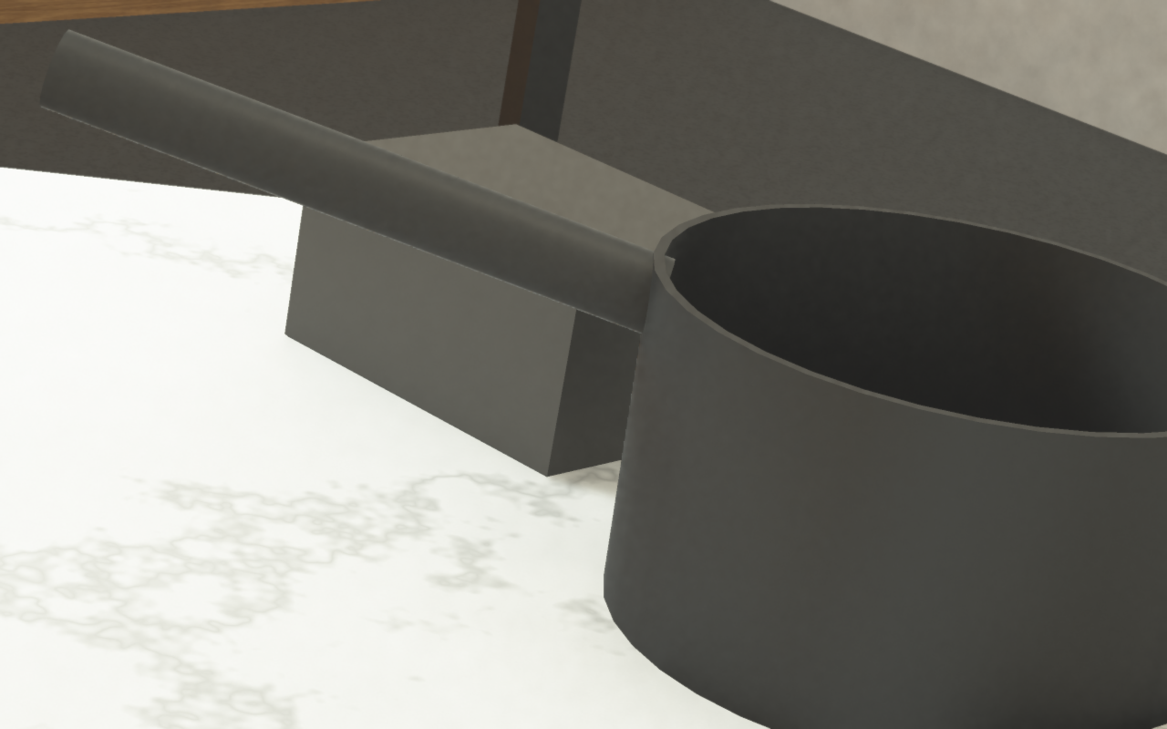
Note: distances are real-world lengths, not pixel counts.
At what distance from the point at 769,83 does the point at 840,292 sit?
3.118m

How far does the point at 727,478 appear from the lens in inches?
30.67

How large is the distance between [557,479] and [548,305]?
5.3cm

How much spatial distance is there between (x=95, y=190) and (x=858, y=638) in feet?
1.407

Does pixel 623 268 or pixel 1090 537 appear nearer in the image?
pixel 1090 537

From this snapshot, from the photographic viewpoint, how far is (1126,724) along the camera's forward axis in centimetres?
79.4

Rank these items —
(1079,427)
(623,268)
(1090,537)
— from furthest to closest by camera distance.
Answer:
(1079,427), (623,268), (1090,537)

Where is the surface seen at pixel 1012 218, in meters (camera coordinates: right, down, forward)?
(0.497, -0.170, 3.599)

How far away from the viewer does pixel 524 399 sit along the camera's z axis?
920 mm

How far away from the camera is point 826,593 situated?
0.769m

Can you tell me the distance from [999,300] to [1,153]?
2.412 meters

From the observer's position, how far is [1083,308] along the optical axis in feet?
2.939

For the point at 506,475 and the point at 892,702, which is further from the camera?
the point at 506,475

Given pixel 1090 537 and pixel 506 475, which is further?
pixel 506 475

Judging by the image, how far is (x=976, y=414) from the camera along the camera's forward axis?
0.917 metres

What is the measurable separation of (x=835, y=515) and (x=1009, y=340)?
0.541 feet

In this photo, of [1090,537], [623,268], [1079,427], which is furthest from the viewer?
[1079,427]

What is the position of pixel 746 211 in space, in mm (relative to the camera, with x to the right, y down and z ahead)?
(46, -43, 876)

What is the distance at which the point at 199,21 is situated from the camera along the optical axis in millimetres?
3818

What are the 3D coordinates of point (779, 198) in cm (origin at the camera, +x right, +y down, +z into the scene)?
(22.3, -18.9, 351.8)

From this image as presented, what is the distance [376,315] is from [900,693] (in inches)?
10.10

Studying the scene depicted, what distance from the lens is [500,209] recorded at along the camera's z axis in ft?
2.691

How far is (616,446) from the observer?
0.937 m
